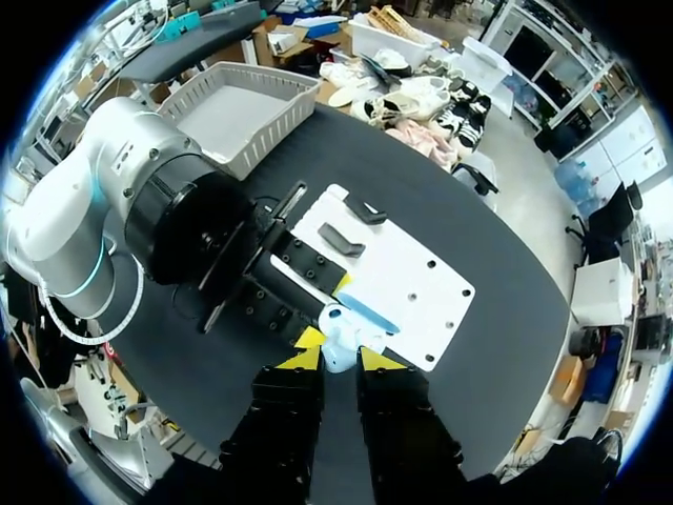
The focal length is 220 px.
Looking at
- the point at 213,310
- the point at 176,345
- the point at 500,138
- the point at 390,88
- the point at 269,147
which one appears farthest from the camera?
the point at 500,138

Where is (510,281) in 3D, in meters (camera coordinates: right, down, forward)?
(0.333, 0.034, 0.344)

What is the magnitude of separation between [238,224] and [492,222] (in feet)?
1.444

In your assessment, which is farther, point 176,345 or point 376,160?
point 376,160

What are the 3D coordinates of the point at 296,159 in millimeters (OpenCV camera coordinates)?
(-80, -185, 355)

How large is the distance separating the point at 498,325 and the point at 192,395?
0.557 meters

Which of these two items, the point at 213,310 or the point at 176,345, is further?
the point at 176,345

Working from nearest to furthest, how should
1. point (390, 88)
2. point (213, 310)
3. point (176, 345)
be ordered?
point (213, 310) < point (176, 345) < point (390, 88)

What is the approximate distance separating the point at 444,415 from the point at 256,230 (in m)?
0.399

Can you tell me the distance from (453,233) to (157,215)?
394mm

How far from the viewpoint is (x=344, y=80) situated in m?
0.671

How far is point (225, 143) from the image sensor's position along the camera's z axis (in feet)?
1.171

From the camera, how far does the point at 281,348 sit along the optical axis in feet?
0.970

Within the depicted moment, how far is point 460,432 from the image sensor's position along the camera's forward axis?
283 millimetres

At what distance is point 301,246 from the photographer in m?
0.152

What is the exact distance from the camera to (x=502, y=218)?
49.85 inches

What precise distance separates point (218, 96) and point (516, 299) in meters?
0.840

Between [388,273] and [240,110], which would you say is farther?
[240,110]

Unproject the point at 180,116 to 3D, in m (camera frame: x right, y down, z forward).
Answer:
(-0.401, -0.370, 0.349)

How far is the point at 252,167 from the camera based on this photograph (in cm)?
34.2

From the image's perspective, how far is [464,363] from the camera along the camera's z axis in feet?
1.012

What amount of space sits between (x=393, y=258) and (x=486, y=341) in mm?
233

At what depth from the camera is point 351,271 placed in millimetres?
316
